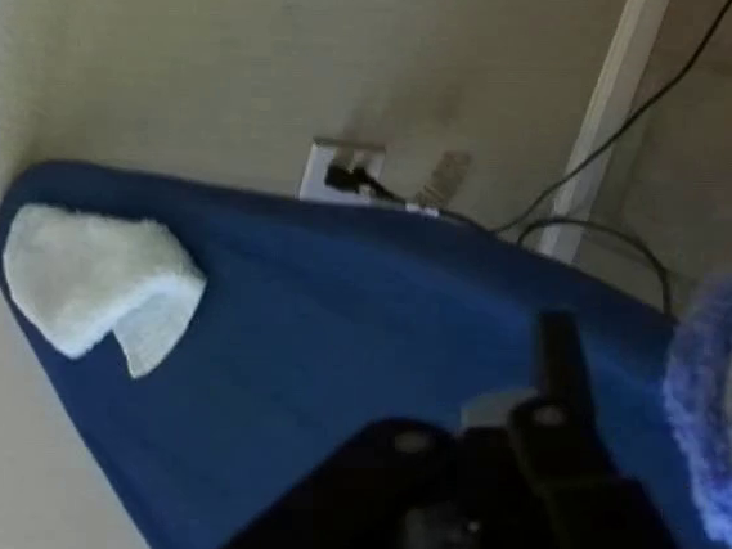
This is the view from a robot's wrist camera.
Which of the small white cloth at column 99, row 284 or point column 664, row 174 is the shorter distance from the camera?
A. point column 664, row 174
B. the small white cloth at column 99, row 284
B.
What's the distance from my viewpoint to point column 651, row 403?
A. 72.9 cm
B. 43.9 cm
B.
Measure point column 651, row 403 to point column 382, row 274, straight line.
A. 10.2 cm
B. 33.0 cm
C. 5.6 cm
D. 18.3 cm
D.
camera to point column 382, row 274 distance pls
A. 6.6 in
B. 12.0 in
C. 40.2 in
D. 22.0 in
D.
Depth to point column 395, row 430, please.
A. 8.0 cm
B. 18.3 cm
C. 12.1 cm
C.
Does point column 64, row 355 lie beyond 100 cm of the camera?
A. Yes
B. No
B.
